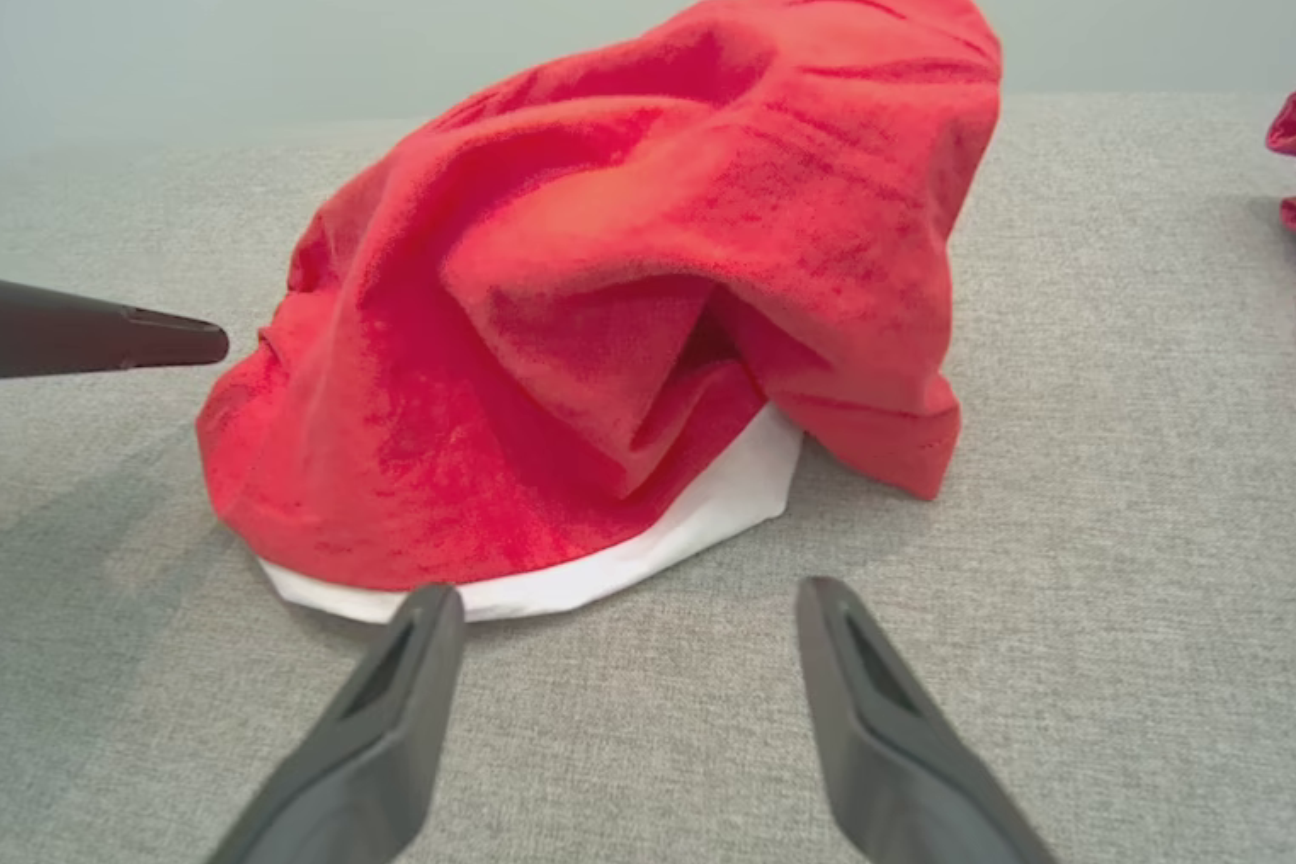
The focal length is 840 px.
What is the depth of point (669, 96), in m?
0.17
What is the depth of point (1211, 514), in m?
0.20
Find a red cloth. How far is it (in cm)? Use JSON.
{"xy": [633, 257], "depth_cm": 15.0}
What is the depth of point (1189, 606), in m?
0.19
